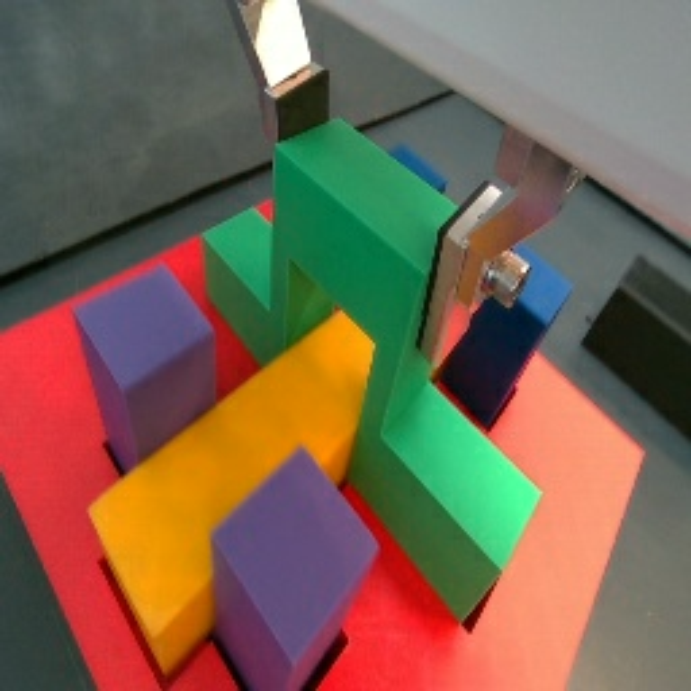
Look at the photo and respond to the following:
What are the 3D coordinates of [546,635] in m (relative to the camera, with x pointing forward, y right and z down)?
(0.158, 0.079, 0.082)

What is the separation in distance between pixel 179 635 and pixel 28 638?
98mm

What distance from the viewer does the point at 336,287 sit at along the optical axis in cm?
13.7

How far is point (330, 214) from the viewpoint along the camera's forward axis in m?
0.127

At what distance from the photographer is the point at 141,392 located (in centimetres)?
12.0

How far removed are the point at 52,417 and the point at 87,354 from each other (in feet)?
0.167

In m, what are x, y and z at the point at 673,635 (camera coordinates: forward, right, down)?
(0.227, 0.182, 0.117)

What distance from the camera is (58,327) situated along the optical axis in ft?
0.610

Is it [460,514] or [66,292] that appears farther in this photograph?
[66,292]

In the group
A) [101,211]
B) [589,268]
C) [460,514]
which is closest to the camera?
[460,514]

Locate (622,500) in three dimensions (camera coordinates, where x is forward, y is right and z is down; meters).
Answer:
(0.199, 0.135, 0.054)

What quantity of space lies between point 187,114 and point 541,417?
0.298m

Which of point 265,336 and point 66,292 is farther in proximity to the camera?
point 66,292

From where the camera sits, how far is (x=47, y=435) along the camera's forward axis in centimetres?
15.9

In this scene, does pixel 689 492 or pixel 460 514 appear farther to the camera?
pixel 689 492

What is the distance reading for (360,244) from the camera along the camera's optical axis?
0.401 feet

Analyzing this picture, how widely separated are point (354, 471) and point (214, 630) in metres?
0.067

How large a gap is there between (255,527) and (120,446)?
76mm

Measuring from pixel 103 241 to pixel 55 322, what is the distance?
0.418 feet

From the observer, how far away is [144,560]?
11.7 centimetres

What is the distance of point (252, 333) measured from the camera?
191 mm

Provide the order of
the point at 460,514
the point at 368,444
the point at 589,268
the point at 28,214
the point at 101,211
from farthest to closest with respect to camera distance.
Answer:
1. the point at 589,268
2. the point at 101,211
3. the point at 28,214
4. the point at 368,444
5. the point at 460,514

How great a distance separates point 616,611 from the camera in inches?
8.95
